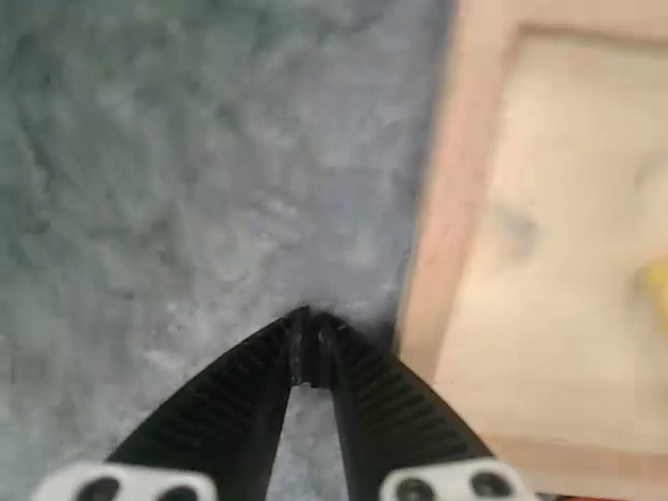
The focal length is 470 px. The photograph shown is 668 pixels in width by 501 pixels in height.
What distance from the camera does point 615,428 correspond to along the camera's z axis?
0.409ft

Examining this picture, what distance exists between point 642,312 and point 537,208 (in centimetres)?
3.8

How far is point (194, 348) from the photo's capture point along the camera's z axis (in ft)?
0.384

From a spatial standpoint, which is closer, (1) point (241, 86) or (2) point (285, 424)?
(1) point (241, 86)

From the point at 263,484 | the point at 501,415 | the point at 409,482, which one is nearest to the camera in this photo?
the point at 409,482

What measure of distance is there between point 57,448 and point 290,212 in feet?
0.336

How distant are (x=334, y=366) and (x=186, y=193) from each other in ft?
0.164

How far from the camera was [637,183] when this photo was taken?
0.094 metres

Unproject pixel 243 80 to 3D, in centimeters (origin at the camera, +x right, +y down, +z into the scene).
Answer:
(-1.9, -3.2, 8.9)

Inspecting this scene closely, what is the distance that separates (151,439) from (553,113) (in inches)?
3.69

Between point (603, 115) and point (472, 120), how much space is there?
0.025m

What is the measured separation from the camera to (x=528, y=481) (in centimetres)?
12.5

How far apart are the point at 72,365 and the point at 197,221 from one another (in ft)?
0.181

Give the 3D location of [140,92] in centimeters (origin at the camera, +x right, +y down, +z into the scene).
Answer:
(-3.8, -3.0, 8.9)

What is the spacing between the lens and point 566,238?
3.94 inches

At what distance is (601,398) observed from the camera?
0.120m

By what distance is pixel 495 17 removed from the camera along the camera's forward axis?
0.080 metres

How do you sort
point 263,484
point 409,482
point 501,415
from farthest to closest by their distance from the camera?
point 501,415
point 263,484
point 409,482

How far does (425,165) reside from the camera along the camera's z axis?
0.308ft

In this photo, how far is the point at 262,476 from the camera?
94 mm

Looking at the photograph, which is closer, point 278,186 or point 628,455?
point 278,186

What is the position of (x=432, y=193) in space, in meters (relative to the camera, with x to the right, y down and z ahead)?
(0.018, -0.012, 0.096)
